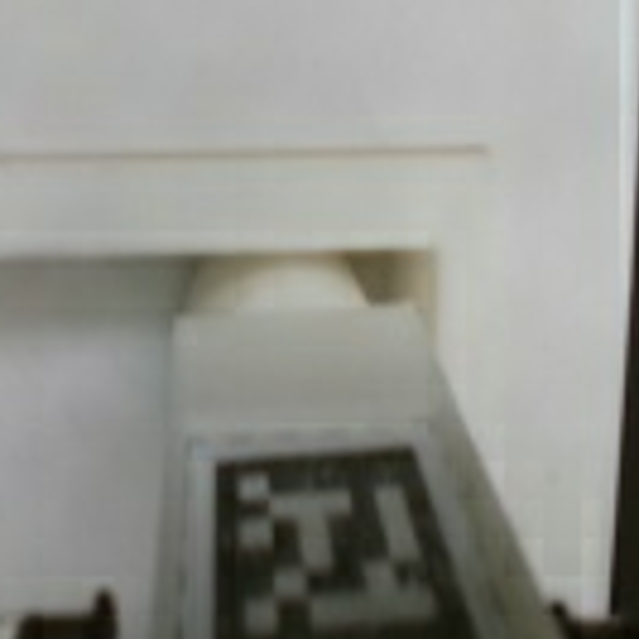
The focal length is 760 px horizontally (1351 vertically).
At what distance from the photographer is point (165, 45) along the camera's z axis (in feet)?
0.288

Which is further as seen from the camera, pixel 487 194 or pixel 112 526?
pixel 112 526

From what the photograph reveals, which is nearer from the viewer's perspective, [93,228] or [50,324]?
[93,228]

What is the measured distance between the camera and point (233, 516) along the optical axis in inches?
2.52

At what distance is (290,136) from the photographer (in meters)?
0.092

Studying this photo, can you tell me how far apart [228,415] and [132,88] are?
0.028 m

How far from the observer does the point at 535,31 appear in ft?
0.311

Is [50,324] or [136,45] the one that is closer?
[136,45]

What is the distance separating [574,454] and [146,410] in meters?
0.064

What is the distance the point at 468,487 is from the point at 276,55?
0.127 feet

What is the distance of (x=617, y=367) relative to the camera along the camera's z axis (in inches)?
4.09

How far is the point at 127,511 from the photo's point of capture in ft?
0.407

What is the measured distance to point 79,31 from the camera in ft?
0.282

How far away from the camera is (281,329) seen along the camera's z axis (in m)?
0.089

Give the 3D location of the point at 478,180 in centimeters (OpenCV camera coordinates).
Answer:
(2.0, -1.0, 9.7)

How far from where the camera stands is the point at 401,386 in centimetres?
7.8

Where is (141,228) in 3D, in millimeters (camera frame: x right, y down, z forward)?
(-22, -6, 91)

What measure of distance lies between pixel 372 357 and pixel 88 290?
0.179 ft

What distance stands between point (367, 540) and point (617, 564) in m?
0.097

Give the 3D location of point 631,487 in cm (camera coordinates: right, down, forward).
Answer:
(5.6, 1.7, 14.2)
